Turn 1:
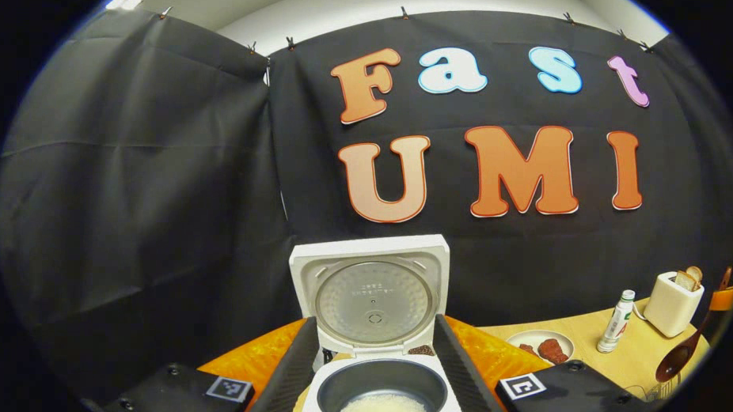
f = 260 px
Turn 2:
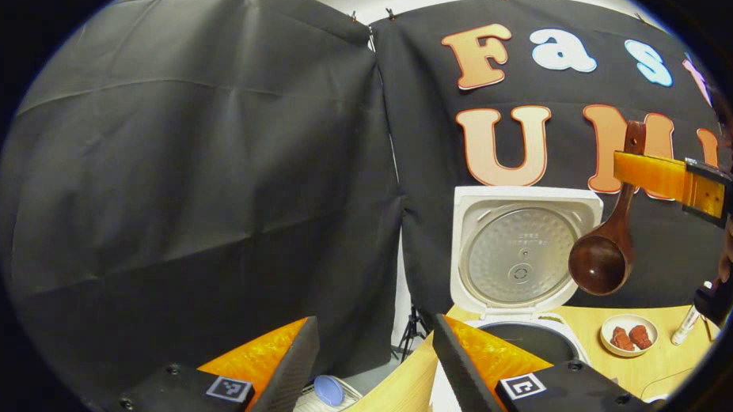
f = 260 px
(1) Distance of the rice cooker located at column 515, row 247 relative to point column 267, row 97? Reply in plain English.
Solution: The direct distance between point column 267, row 97 and the rice cooker located at column 515, row 247 works out to 69.0 cm.
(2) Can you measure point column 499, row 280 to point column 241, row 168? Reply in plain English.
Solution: In the real scene, point column 499, row 280 and point column 241, row 168 are separated by 59.2 cm, point to point.
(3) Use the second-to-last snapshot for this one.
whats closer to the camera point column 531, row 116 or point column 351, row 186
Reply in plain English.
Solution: Comparing point column 531, row 116 with point column 351, row 186, the nearer to the camera is point column 531, row 116.
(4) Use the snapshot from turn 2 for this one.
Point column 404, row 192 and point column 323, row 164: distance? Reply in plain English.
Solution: Measured point to point, point column 404, row 192 and point column 323, row 164 are 45.2 cm apart.
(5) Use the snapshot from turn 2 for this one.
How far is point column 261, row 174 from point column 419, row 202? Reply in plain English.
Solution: The distance of point column 261, row 174 from point column 419, row 202 is about 68.4 cm.
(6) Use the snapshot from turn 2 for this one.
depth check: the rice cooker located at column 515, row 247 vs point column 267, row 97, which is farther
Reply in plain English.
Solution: Between the rice cooker located at column 515, row 247 and point column 267, row 97, the object deeper in the scene is point column 267, row 97.
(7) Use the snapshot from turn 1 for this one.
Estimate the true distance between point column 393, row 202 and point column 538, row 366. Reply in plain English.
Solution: In the real scene, point column 393, row 202 and point column 538, row 366 are separated by 81.5 cm, point to point.
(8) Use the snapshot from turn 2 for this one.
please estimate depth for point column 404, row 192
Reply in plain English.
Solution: Measured from the camera, point column 404, row 192 is 109.0 cm away.
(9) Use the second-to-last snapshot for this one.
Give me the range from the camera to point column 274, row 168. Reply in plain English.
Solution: The depth of point column 274, row 168 is 106.7 cm.
